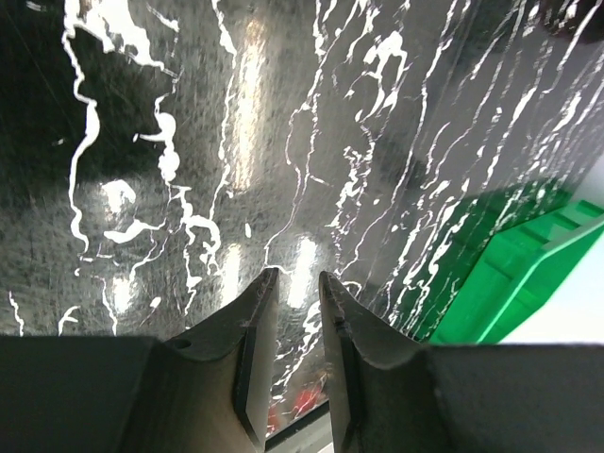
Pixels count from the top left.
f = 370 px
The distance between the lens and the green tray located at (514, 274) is 44.5 cm.
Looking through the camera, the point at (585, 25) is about 29.8 cm away.
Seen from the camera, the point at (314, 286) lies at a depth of 27.3 cm.
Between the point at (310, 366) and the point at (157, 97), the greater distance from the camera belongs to the point at (310, 366).
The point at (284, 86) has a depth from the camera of 16.0 cm.
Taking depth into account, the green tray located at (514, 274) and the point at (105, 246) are 45.1 cm apart.
